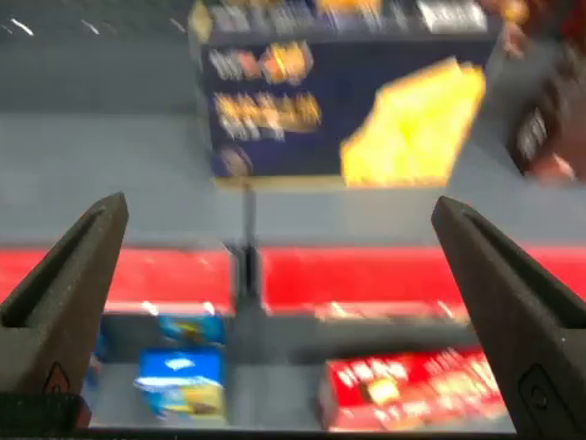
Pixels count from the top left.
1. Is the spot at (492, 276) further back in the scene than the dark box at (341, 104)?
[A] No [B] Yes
A
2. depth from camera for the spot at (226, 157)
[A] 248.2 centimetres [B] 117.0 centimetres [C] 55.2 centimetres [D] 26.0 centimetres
D
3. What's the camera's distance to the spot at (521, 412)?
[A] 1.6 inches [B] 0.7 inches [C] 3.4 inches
C
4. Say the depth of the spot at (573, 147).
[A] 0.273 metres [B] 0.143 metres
A
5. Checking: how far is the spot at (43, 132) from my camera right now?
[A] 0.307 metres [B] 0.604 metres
A
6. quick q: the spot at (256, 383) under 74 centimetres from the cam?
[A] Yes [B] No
A
